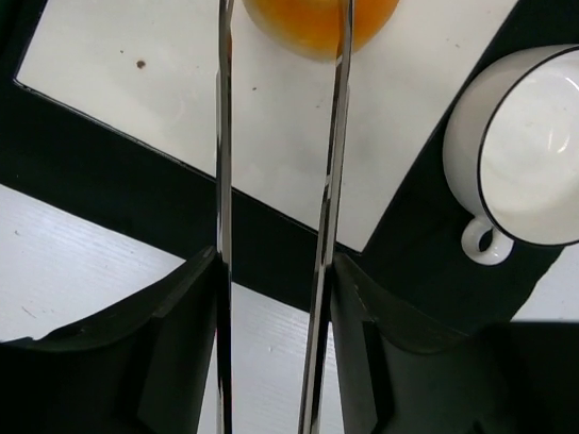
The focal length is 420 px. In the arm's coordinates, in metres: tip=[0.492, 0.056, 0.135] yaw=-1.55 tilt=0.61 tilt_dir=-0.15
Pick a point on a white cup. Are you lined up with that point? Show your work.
White cup: at (538, 152)
Spot straight below the gripper: (261, 194)
Gap right in the image ≈ 0.173 m
Gap up in the image ≈ 0.022 m
Image right, in the arm's axes = (cos(yaw), sin(yaw)) = (cos(-1.55), sin(-1.55)) = (0.021, -1.000)
Image up, in the arm's axes = (-sin(yaw), cos(yaw)) = (1.000, 0.021)
Move = gap right × image right + gap up × image up = 0.173 × (0.021, -1.000) + 0.022 × (1.000, 0.021) = (0.026, -0.173) m
Target = tip + move = (0.492, 0.056) + (0.026, -0.173) = (0.518, -0.117) m
Distance to move = √(0.026² + (-0.173)²) = 0.175 m
Lined up (within 0.02 m)? 0.175 ≥ 0.02, so no
